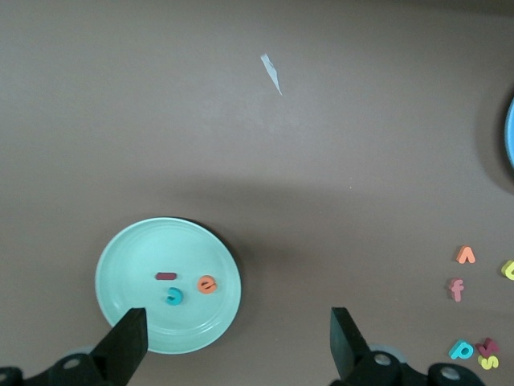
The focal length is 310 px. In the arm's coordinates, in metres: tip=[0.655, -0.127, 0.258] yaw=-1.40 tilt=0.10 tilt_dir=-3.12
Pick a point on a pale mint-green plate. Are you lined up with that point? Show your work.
Pale mint-green plate: at (163, 244)
Going straight down, the gripper lands at: (255, 204)
Gap right in the picture ≈ -0.128 m
Gap up in the picture ≈ -0.053 m
Picture right, in the arm's axes = (cos(yaw), sin(yaw)) = (cos(-1.40), sin(-1.40)) = (0.170, -0.985)
Picture up, in the arm's axes = (-sin(yaw), cos(yaw)) = (0.985, 0.170)
Move = gap right × picture right + gap up × picture up = -0.128 × (0.170, -0.985) + (-0.053) × (0.985, 0.170) = (-0.074, 0.117) m
Target = tip + move = (0.655, -0.127) + (-0.074, 0.117) = (0.581, -0.010) m
Distance to move = √((-0.074)² + 0.117²) = 0.138 m
Lined up (within 0.02 m)? 0.138 ≥ 0.02, so no
